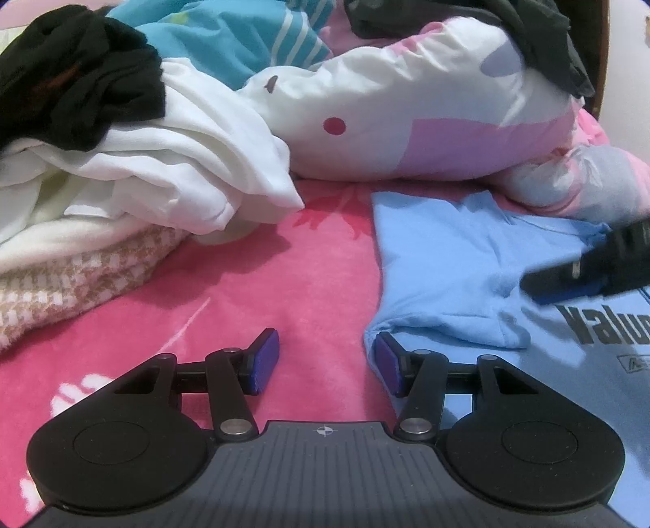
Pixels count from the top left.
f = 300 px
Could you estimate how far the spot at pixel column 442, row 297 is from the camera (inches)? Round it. 7in
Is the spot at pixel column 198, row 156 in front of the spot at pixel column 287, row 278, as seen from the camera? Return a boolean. true
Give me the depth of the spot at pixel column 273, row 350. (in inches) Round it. 5in
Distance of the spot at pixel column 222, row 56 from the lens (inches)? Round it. 11in
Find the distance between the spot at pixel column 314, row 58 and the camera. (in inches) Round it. 13in
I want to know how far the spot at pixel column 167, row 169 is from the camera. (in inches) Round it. 5in
